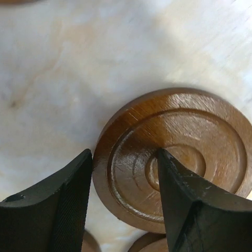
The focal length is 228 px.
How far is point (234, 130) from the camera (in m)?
0.139
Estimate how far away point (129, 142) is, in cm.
14.1
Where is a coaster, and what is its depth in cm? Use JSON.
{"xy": [214, 136], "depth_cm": 14.0}
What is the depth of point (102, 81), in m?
0.135
